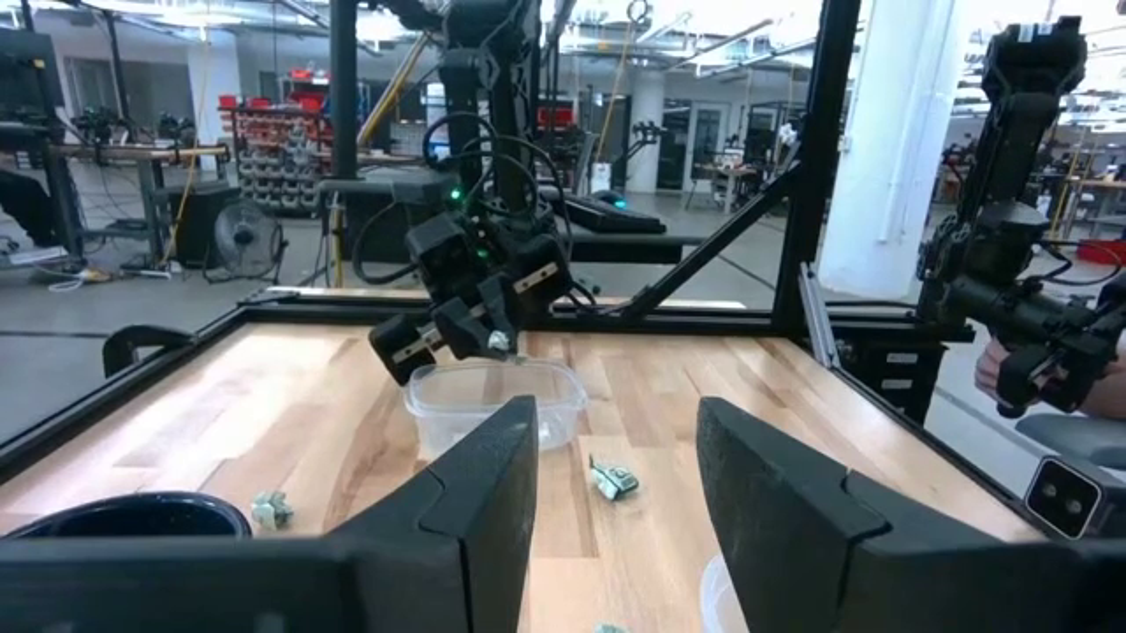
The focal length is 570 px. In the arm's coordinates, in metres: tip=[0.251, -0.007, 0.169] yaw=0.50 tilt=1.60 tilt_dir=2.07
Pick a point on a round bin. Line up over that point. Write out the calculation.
Round bin: pixel (150, 512)
Where the gripper would land: below the image
Offset right in the image ≈ -0.202 m
Offset up in the image ≈ 0.127 m
Image right, in the arm's axes = (cos(yaw), sin(yaw)) = (cos(0.50), sin(0.50)) = (0.878, 0.479)
Image up, in the arm's axes = (-sin(yaw), cos(yaw)) = (-0.479, 0.878)
Move = offset right × image right + offset up × image up = -0.202 × (0.878, 0.479) + 0.127 × (-0.479, 0.878) = (-0.238, 0.015) m
Goal = tip + move = (0.251, -0.007) + (-0.238, 0.015) = (0.013, 0.008) m
Distance to move = √((-0.238)² + 0.015²) = 0.238 m
Lined up already (within 0.02 m)? 0.238 ≥ 0.02, so no
